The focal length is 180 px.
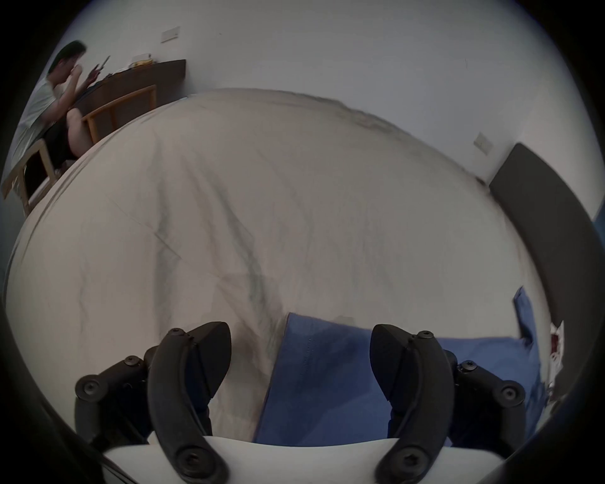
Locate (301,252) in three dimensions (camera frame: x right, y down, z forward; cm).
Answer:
(-0.2, 0.9, 16.3)

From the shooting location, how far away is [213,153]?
240 mm

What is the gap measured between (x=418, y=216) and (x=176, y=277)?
328 millimetres

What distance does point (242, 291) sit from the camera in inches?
5.12

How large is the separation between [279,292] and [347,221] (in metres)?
0.115

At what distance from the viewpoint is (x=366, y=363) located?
0.114 m

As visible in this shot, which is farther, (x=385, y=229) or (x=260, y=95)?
(x=260, y=95)

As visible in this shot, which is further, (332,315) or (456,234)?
(456,234)

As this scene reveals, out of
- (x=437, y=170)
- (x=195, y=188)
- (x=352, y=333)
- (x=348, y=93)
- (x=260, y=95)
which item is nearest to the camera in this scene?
(x=352, y=333)

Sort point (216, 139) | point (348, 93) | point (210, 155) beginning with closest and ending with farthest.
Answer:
point (210, 155), point (216, 139), point (348, 93)

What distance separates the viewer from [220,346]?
0.083 meters

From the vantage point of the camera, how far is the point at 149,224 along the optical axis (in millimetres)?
144

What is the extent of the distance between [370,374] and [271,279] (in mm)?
110

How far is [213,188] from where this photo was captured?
7.58 inches

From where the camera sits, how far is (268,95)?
638 millimetres

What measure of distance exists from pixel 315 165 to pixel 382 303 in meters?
0.222

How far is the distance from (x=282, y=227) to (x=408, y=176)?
34.0 centimetres

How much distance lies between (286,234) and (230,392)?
0.464ft

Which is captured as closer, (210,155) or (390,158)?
(210,155)

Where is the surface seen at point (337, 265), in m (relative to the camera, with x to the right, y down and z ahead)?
(0.032, 0.021, 0.163)

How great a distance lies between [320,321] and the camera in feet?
0.402

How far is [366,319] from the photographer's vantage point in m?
0.136

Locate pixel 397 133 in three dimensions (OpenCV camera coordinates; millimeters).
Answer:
(439, -509, 660)
